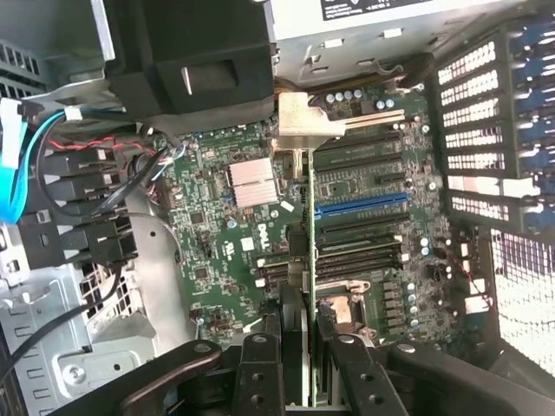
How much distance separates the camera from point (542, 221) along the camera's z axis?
238 mm

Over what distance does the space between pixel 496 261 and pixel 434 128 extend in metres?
0.14

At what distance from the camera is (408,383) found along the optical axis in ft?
0.32

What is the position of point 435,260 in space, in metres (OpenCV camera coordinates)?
(0.169, 0.051, 0.361)

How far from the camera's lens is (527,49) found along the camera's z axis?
0.23m

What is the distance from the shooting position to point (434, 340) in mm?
374

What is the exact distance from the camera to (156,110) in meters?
0.22

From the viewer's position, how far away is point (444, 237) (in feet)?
1.17

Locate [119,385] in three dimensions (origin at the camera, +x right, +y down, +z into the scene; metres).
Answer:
(-0.038, 0.042, 0.082)

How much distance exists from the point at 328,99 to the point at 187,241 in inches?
7.90

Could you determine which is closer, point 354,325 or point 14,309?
point 14,309

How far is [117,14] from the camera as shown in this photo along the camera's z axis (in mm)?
196

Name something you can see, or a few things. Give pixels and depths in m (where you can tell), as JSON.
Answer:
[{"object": "bracket", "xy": [303, 122]}, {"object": "motherboard", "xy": [222, 225], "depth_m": 0.352}, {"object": "gpu", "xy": [312, 227]}]

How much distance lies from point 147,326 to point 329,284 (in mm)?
182

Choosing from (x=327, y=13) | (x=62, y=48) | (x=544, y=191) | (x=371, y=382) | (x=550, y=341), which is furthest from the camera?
(x=62, y=48)

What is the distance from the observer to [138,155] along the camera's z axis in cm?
33.5

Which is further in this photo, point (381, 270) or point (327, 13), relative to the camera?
point (381, 270)

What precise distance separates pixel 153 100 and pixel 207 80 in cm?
3.8
